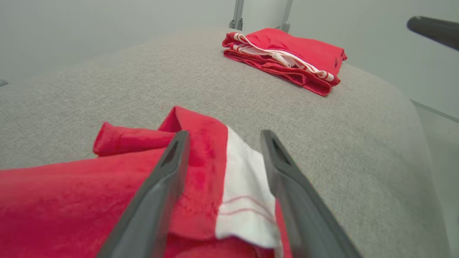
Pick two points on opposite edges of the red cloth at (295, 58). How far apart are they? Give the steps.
True size ≈ 18.8 cm
Opposite edges: (226, 35), (337, 73)
Apparent size = √((337 - 226)² + (73 - 35)²) = 117 px
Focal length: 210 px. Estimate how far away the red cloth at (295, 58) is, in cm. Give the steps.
Depth = focal length × true size / apparent size = 210 × 18.8 / 117 = 33.7 cm
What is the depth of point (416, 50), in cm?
82.8
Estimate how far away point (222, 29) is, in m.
0.52
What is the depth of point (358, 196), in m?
0.18
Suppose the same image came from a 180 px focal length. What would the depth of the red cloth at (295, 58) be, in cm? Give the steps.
Depth = focal length × true size / apparent size = 180 × 18.8 / 117 = 28.9 cm
